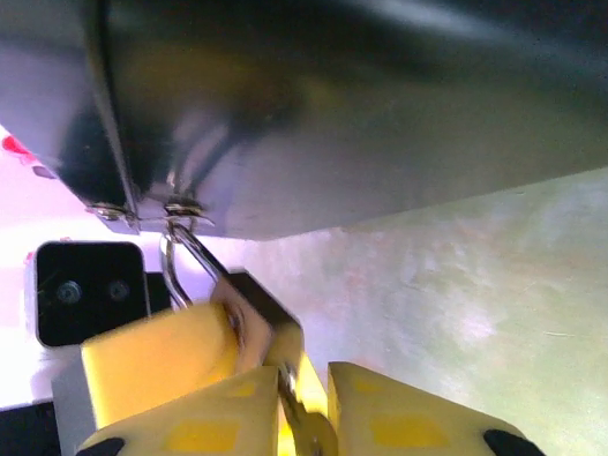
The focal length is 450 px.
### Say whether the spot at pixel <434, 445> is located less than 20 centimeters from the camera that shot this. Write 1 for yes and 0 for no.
1

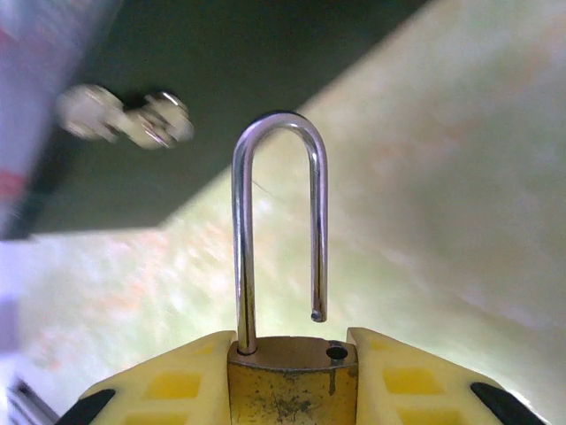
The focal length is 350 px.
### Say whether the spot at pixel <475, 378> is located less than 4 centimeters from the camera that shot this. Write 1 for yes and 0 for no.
0

